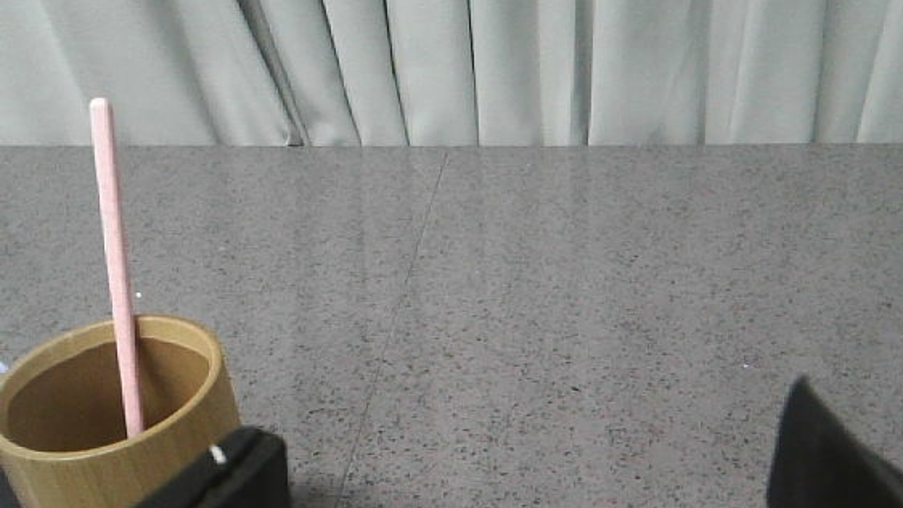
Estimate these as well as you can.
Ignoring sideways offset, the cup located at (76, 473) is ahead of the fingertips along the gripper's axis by 0.124 m.
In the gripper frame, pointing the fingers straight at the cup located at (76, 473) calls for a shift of 0.147 m to the left and 0.088 m down.
